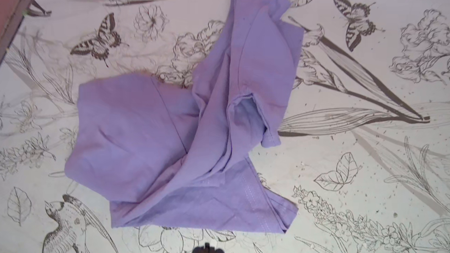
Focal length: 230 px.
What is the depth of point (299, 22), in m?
0.376
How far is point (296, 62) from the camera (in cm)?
35.2
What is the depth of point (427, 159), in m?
0.329
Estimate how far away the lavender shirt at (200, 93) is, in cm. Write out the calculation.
True size ~ 30.1 cm
Opposite edges: (79, 89), (288, 96)
Size in the image = sqrt((288 - 79)**2 + (96 - 89)**2) = 209 px
Distance = focal length * true size / size in the image = 230 * 30.1 / 209 = 33.1 cm
